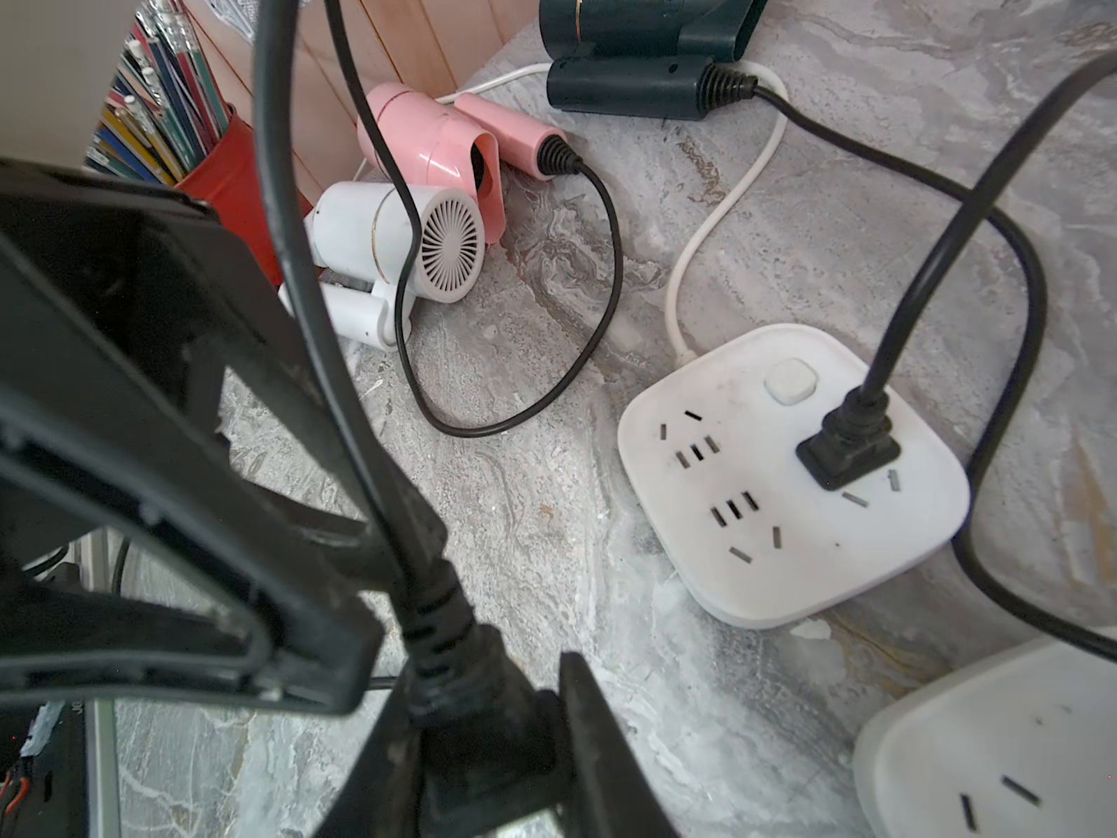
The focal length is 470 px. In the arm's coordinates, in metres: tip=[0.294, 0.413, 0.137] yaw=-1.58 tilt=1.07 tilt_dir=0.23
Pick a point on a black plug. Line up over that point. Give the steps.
Black plug: pixel (472, 718)
Spot straight below the gripper: (502, 680)
Error right in the image ≈ 0.008 m, after correcting for the viewing angle (in raw pixels, the point is left of the landing spot)
Error up in the image ≈ -0.006 m
Image right, in the arm's axes = (cos(yaw), sin(yaw)) = (cos(-1.58), sin(-1.58)) = (-0.009, -1.000)
Image up, in the arm's axes = (-sin(yaw), cos(yaw)) = (1.000, -0.009)
Move = error right × image right + error up × image up = 0.008 × (-0.009, -1.000) + (-0.006) × (1.000, -0.009) = (-0.006, -0.008) m
Target = tip + move = (0.294, 0.413) + (-0.006, -0.008) = (0.288, 0.405) m
Distance to move = √((-0.006)² + (-0.008)²) = 0.010 m
Lined up to begin with (within 0.02 m)? 0.010 < 0.02, so yes
